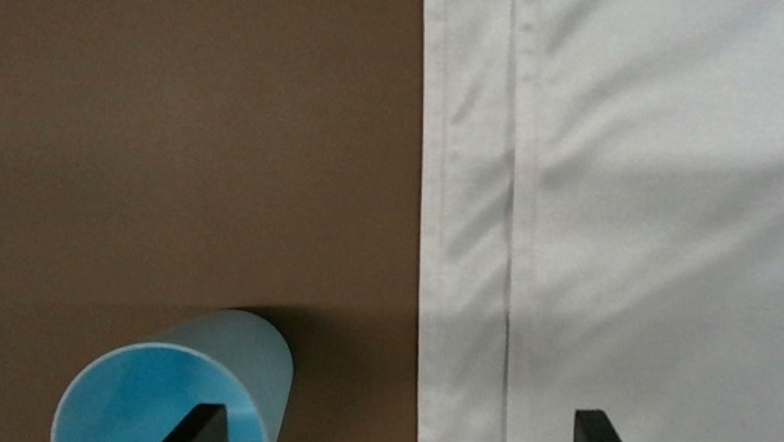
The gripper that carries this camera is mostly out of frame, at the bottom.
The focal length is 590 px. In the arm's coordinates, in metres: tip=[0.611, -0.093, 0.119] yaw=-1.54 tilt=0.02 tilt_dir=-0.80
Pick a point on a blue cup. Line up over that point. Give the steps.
Blue cup: pixel (229, 358)
Going straight down, the gripper lands at: (413, 324)
Gap right in the image: about -0.066 m
Gap up in the image: about 0.006 m (measured in the arm's xy plane; from this camera angle, the point appears below the landing spot)
Image right, in the arm's axes = (cos(yaw), sin(yaw)) = (cos(-1.54), sin(-1.54)) = (0.031, -1.000)
Image up, in the arm's axes = (-sin(yaw), cos(yaw)) = (1.000, 0.031)
Move = gap right * image right + gap up * image up = -0.066 * (0.031, -1.000) + 0.006 * (1.000, 0.031) = (0.004, 0.066) m
Goal = tip + move = (0.611, -0.093) + (0.004, 0.066) = (0.615, -0.027) m
Distance to move = sqrt(0.004^2 + 0.066^2) = 0.066 m
Lined up before moving (within 0.02 m)? 0.066 >= 0.02, so no
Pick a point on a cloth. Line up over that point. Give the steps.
Cloth: pixel (672, 235)
Going straight down, the gripper lands at: (413, 324)
Gap right in the image: about 0.123 m
Gap up in the image: about 0.041 m
Image right, in the arm's axes = (cos(yaw), sin(yaw)) = (cos(-1.54), sin(-1.54)) = (0.031, -1.000)
Image up, in the arm's axes = (-sin(yaw), cos(yaw)) = (1.000, 0.031)
Move = gap right * image right + gap up * image up = 0.123 * (0.031, -1.000) + 0.041 * (1.000, 0.031) = (0.045, -0.122) m
Goal = tip + move = (0.611, -0.093) + (0.045, -0.122) = (0.656, -0.215) m
Distance to move = sqrt(0.045^2 + (-0.122)^2) = 0.130 m
Lined up before moving (within 0.02 m)? 0.130 >= 0.02, so no
